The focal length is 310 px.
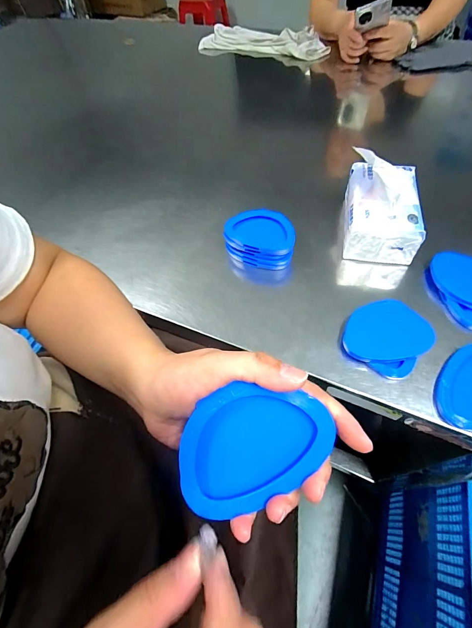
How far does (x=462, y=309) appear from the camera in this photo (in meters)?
0.370

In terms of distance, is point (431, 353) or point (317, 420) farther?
point (431, 353)

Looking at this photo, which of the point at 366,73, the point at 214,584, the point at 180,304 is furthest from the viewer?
the point at 366,73

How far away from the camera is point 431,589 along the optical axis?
59.4 centimetres

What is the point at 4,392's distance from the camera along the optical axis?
19.3 cm

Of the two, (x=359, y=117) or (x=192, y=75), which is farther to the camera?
(x=192, y=75)

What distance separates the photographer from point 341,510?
0.896m

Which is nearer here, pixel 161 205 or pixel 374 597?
pixel 161 205

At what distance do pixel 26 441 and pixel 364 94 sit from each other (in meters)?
0.991

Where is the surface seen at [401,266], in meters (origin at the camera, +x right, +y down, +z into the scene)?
(0.227, -0.068, 0.417)

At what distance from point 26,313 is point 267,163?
1657 mm

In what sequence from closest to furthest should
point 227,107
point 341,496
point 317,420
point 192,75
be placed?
1. point 317,420
2. point 341,496
3. point 192,75
4. point 227,107

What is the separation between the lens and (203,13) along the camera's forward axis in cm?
201.5

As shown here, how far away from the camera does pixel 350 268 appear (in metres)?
0.441

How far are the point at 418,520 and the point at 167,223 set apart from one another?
2.557 feet

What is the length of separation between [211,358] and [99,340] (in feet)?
0.353

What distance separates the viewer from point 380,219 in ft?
1.226

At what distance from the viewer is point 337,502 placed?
906 mm

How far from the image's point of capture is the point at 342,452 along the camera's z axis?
741mm

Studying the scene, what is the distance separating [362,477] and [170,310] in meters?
0.595

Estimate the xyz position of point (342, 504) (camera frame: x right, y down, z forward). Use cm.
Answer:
(29.7, 51.5, 90.0)

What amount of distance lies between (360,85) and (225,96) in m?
0.687

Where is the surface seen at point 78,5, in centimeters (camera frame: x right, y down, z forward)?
(-103.7, -204.4, 191.9)
